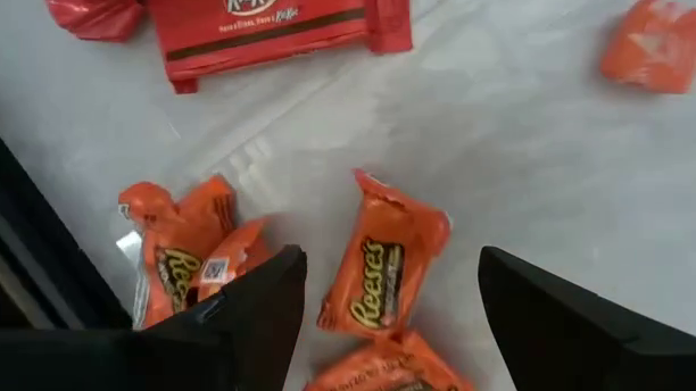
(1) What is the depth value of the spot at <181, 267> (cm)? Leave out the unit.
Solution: 13.0
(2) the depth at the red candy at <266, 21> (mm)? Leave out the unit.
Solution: 117
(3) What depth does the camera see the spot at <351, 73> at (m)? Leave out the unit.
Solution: 0.124
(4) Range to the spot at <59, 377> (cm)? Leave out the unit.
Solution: 3.5
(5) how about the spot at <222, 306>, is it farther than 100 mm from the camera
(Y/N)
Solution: N.
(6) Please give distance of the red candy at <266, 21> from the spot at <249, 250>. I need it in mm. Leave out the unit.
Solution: 75
